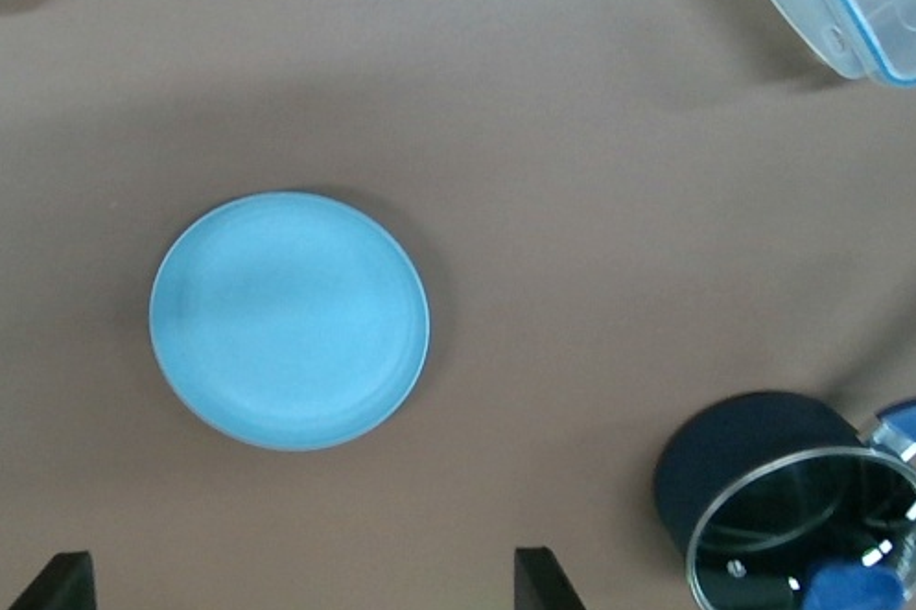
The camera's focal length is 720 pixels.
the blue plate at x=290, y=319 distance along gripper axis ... 369 millimetres
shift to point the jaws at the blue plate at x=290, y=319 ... 33 millimetres to the left, then 2 millimetres up
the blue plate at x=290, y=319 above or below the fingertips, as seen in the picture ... above
